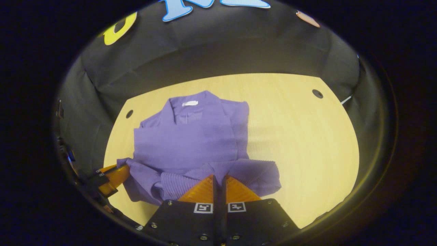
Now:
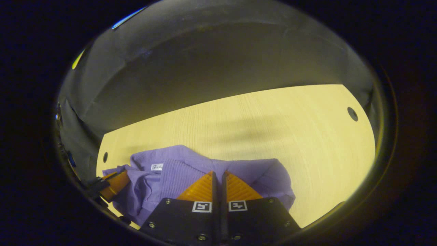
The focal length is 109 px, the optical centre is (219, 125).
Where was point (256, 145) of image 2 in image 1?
[243, 95]
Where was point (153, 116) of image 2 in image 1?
[181, 84]
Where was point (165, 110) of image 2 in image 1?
[191, 80]
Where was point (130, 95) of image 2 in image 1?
[169, 68]
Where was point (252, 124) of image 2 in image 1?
[242, 88]
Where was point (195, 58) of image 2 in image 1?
[217, 53]
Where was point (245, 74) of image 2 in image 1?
[242, 64]
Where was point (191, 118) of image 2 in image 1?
[209, 84]
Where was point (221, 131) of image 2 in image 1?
[226, 90]
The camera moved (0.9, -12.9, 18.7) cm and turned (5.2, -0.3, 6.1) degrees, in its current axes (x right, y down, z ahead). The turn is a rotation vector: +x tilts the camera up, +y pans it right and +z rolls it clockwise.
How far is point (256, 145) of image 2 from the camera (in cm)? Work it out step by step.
Match in image 1: (243, 95)
Lens distortion: too large to triangulate
Depth by eye ≈ 17.5 cm
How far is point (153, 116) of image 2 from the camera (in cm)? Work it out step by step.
Match in image 1: (181, 84)
Lens distortion: too large to triangulate
Depth by eye ≈ 30.2 cm
